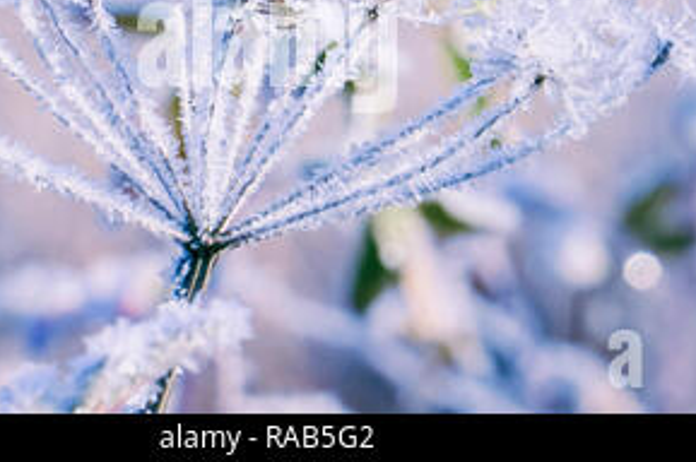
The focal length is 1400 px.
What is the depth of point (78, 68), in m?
0.148
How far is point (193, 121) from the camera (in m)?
0.145
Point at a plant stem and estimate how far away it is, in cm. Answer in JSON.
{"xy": [186, 292], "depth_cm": 13.5}
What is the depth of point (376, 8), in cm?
14.6
